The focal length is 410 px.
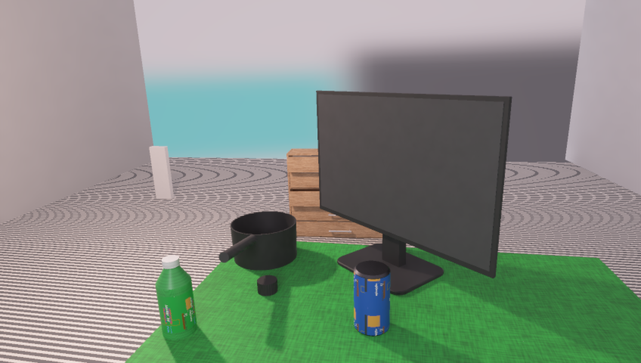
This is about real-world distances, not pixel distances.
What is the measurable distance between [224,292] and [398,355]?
0.410m

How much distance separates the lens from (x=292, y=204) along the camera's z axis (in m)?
2.728

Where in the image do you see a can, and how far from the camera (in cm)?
[372, 298], 71.5 cm

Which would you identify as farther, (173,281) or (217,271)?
(217,271)

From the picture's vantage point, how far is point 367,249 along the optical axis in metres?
1.077

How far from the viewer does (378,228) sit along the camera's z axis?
0.991 metres

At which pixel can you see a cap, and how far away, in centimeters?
(267, 285), 87.7 centimeters

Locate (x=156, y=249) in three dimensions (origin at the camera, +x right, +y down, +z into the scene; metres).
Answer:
(-1.096, 0.451, 2.715)

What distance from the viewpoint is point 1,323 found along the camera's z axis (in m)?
1.938

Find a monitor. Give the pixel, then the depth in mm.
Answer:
(416, 177), 865 mm

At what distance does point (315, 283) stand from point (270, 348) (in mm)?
237

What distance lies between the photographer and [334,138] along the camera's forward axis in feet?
3.489

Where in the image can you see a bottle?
(175, 300)

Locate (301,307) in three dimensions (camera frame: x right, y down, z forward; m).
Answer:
(-0.038, 0.259, 0.838)

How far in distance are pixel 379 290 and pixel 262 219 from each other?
1.665ft

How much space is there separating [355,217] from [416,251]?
0.617 feet

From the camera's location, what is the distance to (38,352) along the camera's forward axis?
1725 millimetres

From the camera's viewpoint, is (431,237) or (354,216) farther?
(354,216)

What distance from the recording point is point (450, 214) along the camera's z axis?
0.812 meters

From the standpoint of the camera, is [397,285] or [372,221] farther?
[372,221]

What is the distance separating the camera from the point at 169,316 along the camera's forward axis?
73.3 cm
